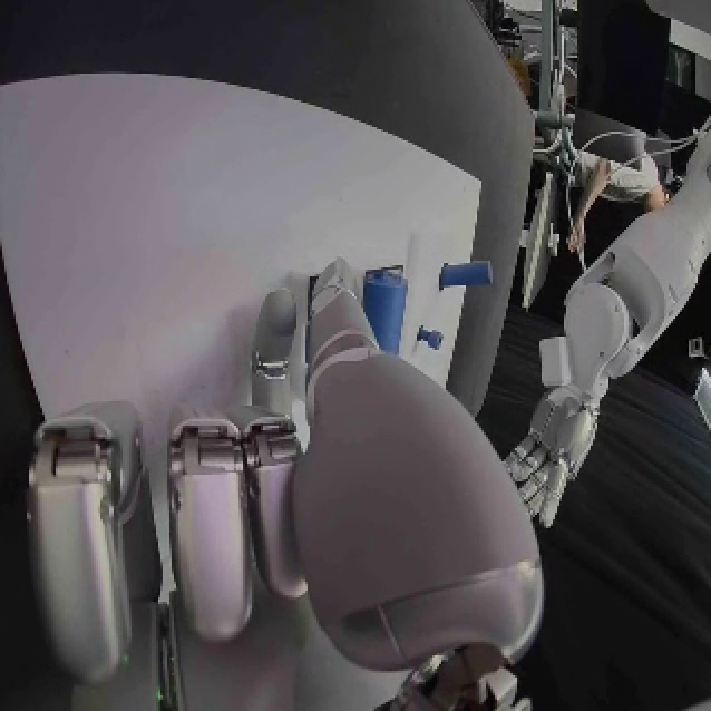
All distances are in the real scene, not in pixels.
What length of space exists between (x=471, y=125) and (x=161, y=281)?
1.037 feet

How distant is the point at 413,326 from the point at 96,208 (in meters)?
0.23

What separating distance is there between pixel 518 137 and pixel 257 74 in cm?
52.4

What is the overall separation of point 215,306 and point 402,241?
140 mm

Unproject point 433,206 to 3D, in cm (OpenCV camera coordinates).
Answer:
(6.5, -9.8, 23.3)

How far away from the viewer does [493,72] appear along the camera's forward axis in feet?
0.97

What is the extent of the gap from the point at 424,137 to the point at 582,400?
31.7cm

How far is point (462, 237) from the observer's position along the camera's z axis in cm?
30.1

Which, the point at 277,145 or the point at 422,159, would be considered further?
the point at 422,159

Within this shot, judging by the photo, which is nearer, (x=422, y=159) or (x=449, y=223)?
(x=422, y=159)

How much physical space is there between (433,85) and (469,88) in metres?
0.09

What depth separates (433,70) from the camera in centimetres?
19.6

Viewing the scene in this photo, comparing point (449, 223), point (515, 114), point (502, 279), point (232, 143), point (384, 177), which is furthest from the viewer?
point (502, 279)

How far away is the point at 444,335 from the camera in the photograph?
33.1 centimetres

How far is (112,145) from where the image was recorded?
2.56 inches

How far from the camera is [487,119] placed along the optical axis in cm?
30.6

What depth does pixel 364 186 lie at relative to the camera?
16.3 centimetres

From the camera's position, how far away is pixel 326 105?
0.13m

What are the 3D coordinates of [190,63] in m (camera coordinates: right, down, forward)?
(-0.055, -0.084, 0.077)

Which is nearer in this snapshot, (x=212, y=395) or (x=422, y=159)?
(x=212, y=395)

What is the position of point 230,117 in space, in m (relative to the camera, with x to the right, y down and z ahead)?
(-0.045, -0.074, 0.094)

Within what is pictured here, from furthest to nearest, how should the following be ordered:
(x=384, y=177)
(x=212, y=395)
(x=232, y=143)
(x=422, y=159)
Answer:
(x=422, y=159), (x=384, y=177), (x=212, y=395), (x=232, y=143)

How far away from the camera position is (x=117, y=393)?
8.5cm
